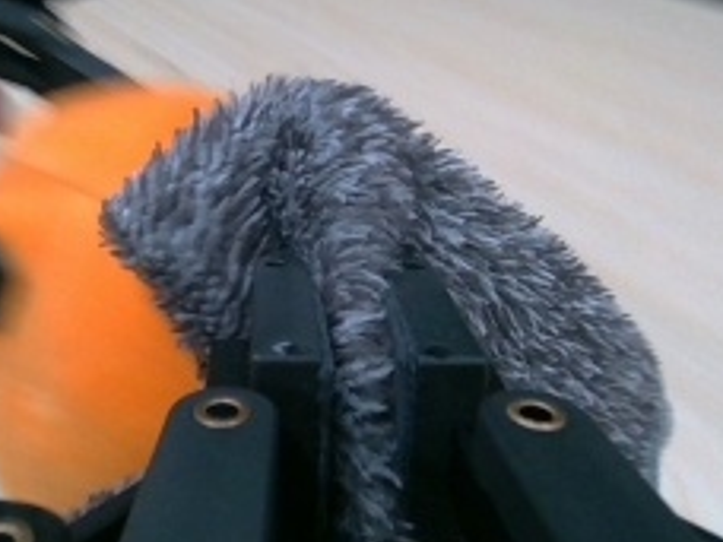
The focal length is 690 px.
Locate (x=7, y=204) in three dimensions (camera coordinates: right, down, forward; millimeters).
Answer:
(-72, -14, 132)

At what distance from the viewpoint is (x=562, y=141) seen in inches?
14.19

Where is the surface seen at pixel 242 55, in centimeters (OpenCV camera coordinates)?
(-7.7, -13.9, 43.3)

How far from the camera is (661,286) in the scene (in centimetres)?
28.5

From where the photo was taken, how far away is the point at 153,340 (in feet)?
0.394

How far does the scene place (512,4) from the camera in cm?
48.4

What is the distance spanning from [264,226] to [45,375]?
0.160ft

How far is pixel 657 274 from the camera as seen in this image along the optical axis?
0.290m

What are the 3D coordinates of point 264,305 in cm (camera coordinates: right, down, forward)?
(-1.2, 0.4, 8.5)

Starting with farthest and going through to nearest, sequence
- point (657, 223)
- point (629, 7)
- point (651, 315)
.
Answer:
point (629, 7) → point (657, 223) → point (651, 315)

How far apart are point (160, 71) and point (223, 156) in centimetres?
33.3

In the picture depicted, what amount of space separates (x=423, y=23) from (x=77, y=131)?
0.360 metres

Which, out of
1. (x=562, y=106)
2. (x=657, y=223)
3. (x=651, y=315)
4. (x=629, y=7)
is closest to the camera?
(x=651, y=315)

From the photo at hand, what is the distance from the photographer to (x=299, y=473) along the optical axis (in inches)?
3.01

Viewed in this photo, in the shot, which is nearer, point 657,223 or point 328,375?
point 328,375

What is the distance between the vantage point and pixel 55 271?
0.121m

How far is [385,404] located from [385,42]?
0.394 metres

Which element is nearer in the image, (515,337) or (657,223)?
(515,337)

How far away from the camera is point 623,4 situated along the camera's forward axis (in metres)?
0.484

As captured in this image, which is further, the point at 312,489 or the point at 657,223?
the point at 657,223

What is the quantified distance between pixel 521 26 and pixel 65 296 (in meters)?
0.407

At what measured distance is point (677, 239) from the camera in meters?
0.306

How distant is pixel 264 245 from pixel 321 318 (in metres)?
0.028
